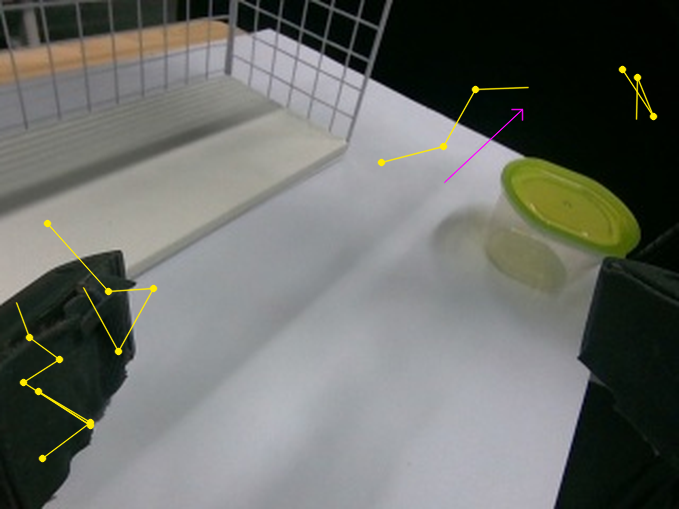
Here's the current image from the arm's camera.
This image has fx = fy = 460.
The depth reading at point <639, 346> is 3.0 in.
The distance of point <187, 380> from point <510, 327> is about 8.5 in.
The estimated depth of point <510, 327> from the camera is 12.7 in.
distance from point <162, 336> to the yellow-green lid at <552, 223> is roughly 10.1 in
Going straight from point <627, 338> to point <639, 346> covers 0.1 in.
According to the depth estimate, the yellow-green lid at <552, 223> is 12.4 in from the camera.
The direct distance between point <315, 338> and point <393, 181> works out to 7.9 in.
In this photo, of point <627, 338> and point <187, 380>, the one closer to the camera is point <627, 338>.
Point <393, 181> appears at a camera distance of 16.6 in.
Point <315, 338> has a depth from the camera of 10.7 in.
